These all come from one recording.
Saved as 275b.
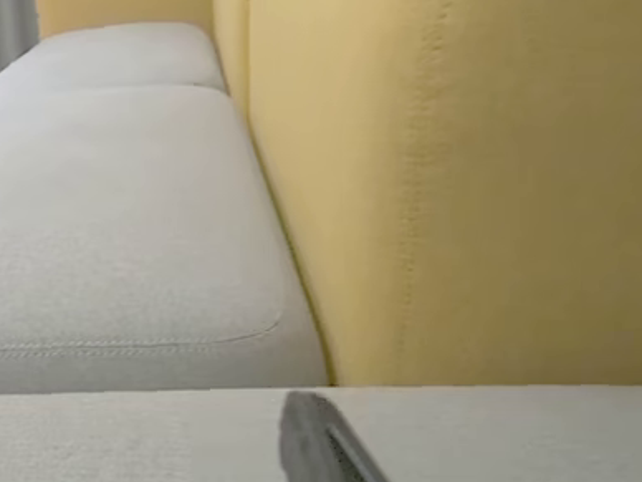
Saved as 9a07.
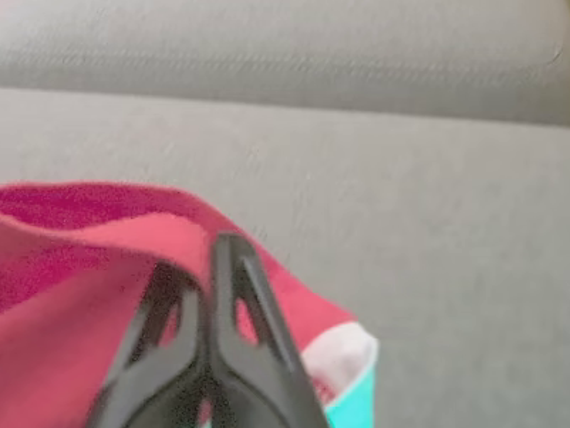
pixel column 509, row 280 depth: 28.9 cm
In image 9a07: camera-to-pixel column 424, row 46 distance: 56.7 cm
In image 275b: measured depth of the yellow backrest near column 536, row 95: 55.2 cm
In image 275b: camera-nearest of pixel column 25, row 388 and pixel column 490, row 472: pixel column 490, row 472
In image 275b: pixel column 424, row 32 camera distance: 55.8 cm
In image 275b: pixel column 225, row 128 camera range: 130.2 cm
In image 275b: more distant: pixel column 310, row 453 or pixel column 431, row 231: pixel column 431, row 231
